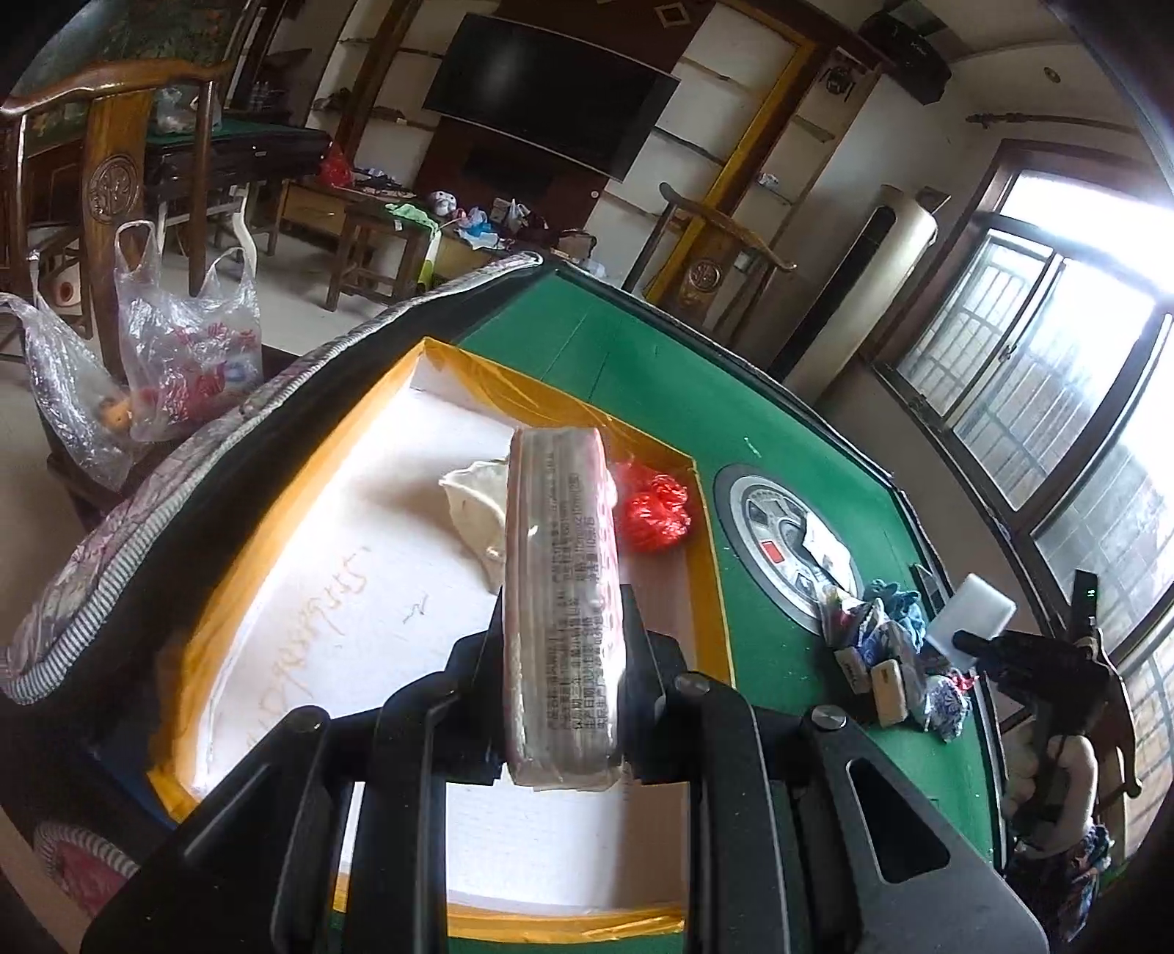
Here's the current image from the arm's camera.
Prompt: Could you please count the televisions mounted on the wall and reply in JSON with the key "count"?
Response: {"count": 1}

Prompt: What width must the gripper clear to close on the thing at (562, 588)? Reply in plain English.
Response: roughly 25 mm

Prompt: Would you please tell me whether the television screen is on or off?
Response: The television screen appears to be off.

Prompt: How far is the thing at (562, 588) from where the picture was taken? Reply in plain English.
Response: It's roughly 93 mm from the lens.

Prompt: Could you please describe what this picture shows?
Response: A black gripper holds a plastic-wrapped pack with printed text above a white box edged in yellow tape on a green-topped table, in a room with wooden chairs, a television and a large window.

